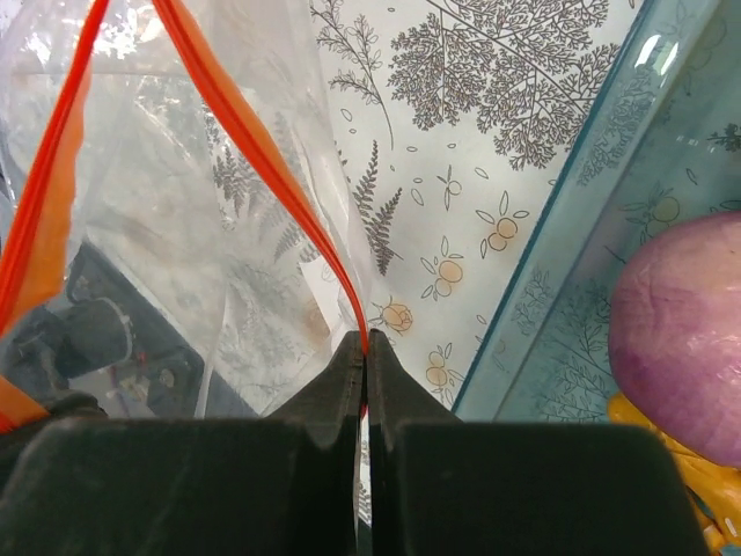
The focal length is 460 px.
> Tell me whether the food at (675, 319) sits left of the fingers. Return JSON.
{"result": false}
